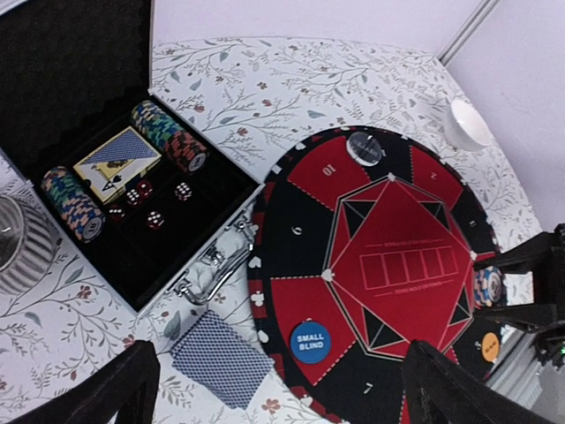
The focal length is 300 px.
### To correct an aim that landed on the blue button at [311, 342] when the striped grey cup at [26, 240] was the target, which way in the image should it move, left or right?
Left.

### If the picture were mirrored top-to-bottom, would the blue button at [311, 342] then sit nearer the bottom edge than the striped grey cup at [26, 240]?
No.

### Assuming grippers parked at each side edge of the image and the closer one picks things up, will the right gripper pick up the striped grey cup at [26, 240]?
No.

